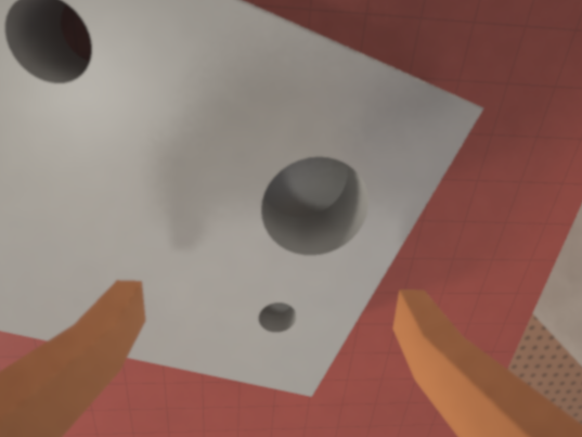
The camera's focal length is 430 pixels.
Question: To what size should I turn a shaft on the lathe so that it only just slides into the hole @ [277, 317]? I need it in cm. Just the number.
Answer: 1.3

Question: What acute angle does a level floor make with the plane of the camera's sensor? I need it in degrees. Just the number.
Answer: 27

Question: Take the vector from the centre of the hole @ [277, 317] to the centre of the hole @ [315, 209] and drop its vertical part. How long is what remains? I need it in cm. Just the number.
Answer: 4.0

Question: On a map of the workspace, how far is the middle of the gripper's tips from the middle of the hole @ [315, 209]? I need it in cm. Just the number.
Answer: 1.8

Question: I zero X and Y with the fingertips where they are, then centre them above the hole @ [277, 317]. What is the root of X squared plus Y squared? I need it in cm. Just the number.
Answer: 2.9

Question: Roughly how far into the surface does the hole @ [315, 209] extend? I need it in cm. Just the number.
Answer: 2.7

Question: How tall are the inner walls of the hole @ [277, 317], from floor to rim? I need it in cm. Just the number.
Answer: 1.0

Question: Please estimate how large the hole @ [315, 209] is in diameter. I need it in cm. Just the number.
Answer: 3.1

